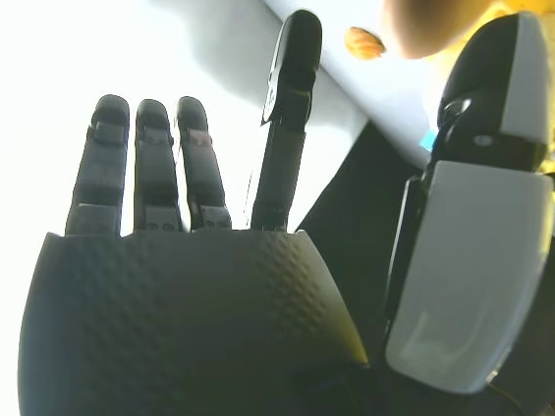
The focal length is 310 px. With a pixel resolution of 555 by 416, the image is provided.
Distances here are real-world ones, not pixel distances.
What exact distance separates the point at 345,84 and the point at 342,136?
0.389ft

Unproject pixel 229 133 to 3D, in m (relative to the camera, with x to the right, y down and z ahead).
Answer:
(-0.064, -0.098, 0.410)

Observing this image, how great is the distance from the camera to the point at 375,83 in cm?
39.4

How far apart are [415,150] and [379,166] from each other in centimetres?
9.3

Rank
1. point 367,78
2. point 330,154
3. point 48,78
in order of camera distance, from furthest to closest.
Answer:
point 330,154
point 367,78
point 48,78

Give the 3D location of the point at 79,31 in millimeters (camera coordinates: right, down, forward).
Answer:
(-178, -158, 265)

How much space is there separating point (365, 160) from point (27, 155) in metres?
0.58

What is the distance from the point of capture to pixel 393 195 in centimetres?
78.0

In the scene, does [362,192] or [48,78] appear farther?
[362,192]

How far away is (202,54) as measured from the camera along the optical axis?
34.3 centimetres

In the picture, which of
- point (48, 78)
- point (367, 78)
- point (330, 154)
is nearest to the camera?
point (48, 78)

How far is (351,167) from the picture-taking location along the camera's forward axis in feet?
2.15

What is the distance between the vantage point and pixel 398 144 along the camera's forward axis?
0.66 m

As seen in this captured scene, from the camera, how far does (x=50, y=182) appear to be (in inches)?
11.72

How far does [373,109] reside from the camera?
0.51 meters

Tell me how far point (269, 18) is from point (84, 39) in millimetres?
214

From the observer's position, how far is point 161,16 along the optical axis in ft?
0.98

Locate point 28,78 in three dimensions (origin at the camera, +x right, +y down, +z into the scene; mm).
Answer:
(-219, -115, 258)

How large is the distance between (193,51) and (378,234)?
61.7 cm

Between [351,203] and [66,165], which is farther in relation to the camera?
[351,203]

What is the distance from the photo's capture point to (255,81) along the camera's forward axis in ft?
1.32

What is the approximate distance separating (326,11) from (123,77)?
0.21 meters

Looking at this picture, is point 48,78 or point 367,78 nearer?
point 48,78
